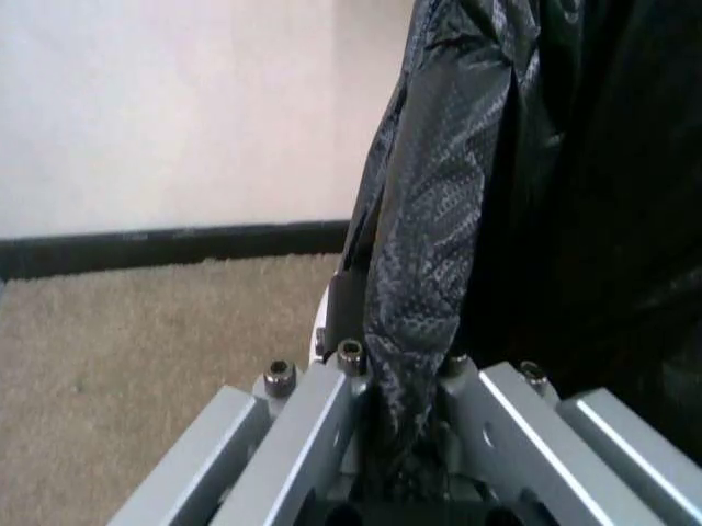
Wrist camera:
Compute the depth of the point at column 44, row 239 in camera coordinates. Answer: 453 millimetres
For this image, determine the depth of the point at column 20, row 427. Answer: 374 millimetres
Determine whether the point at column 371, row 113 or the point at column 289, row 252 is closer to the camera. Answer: The point at column 371, row 113
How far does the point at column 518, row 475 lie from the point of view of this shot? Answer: 71 millimetres
